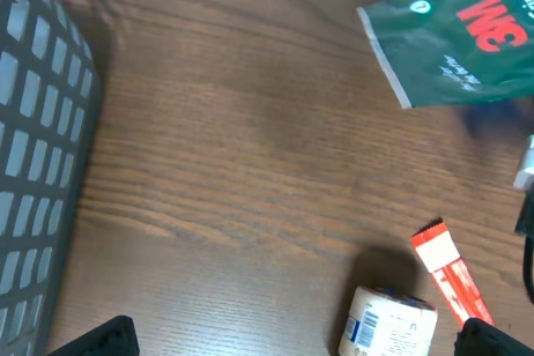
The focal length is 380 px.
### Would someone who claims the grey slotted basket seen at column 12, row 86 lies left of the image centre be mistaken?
no

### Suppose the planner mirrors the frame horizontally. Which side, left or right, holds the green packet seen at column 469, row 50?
left

